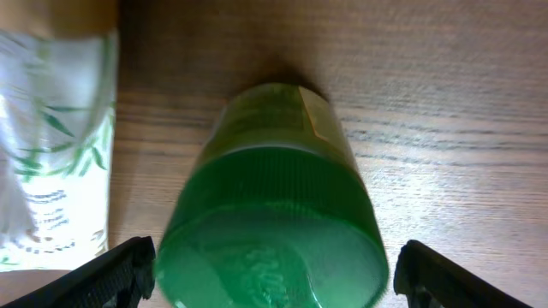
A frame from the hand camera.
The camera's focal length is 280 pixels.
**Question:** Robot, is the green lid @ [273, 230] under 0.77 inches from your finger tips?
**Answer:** no

